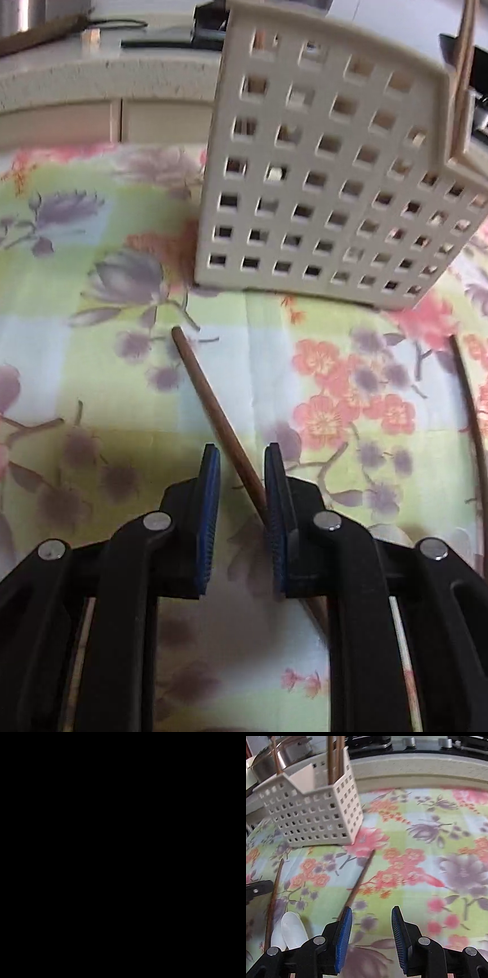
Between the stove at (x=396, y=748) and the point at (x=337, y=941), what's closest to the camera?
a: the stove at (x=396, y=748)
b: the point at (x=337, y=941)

b: the point at (x=337, y=941)

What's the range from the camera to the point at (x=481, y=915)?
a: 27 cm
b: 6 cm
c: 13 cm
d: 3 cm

c: 13 cm

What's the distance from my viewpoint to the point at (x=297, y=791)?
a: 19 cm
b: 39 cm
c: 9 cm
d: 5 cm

a: 19 cm

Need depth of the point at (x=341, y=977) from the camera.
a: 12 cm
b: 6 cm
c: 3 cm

a: 12 cm

